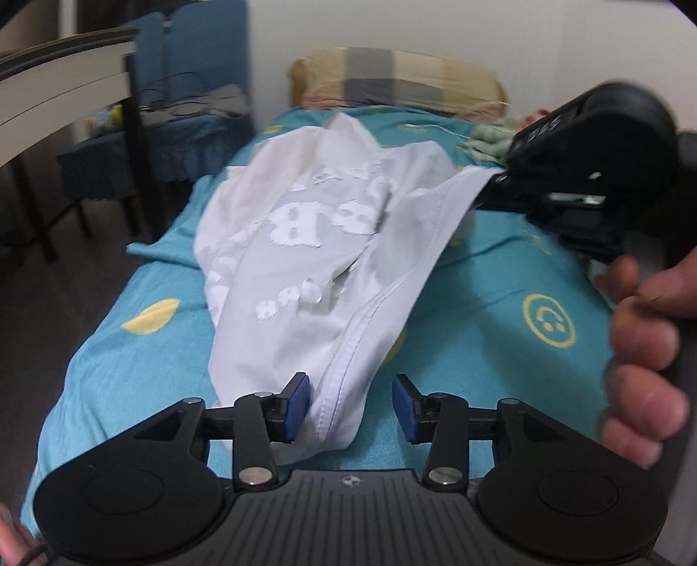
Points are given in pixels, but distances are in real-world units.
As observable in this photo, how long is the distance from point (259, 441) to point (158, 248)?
0.369 m

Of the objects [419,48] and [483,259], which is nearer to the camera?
[483,259]

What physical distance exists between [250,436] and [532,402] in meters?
0.234

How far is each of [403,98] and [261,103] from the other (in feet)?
2.170

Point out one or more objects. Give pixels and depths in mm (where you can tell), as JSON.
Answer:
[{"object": "dark table", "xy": [65, 79]}, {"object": "teal bedsheet", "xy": [488, 331], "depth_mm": 280}, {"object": "white T-shirt", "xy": [314, 244], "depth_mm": 264}]

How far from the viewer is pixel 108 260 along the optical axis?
0.996 meters

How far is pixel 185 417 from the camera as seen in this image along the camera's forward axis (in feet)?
0.265

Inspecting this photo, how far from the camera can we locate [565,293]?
35.1 centimetres

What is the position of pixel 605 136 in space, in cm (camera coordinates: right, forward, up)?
(9.0, 7.8, 6.0)

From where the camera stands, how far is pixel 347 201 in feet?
1.007

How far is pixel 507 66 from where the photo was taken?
976 millimetres

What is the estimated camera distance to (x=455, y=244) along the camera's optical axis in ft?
1.227

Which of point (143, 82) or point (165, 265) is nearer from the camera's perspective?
point (165, 265)

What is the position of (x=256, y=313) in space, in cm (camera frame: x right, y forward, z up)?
(-6.6, 21.7, -0.6)

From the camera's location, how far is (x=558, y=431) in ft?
0.236

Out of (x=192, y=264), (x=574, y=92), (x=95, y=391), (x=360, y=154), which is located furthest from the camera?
(x=574, y=92)

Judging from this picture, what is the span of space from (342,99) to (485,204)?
930 mm

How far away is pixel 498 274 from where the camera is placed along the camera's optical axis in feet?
1.132
